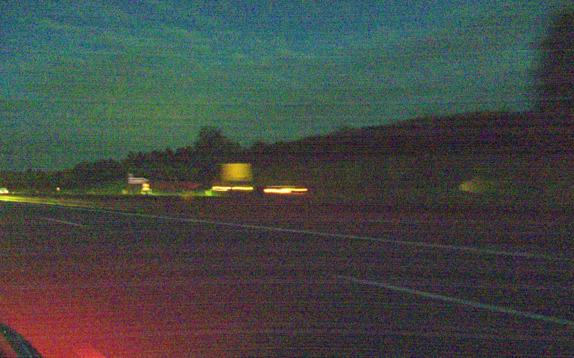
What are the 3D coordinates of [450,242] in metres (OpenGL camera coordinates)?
(4.03, -1.53, -8.20)

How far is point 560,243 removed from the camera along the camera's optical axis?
7173mm

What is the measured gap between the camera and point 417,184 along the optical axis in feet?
108

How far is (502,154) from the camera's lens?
104ft

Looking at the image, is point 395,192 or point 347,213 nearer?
point 347,213

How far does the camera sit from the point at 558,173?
26.4 metres

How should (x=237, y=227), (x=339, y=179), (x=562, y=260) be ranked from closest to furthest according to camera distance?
(x=562, y=260)
(x=237, y=227)
(x=339, y=179)

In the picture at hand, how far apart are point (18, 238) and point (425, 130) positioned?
1510 inches

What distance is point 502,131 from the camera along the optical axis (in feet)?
118

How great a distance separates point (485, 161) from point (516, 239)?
91.1 ft

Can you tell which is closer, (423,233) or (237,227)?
(423,233)

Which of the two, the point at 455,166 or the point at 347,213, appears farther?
the point at 455,166

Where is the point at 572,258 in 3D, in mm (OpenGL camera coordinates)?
(5367, -1447, -6206)

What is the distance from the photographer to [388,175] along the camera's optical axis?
121ft

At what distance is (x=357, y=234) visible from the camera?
9.97 m

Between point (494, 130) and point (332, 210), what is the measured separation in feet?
101

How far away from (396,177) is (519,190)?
1148cm

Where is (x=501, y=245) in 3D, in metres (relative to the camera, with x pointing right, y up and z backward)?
(4.96, -1.49, -7.66)

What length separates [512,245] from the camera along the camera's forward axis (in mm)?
7548

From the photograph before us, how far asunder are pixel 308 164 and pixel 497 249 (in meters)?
42.5

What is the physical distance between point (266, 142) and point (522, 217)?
62.4 meters

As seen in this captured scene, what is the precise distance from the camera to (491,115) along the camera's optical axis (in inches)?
1504

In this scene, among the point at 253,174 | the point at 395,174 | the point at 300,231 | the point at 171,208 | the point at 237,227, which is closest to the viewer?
the point at 300,231
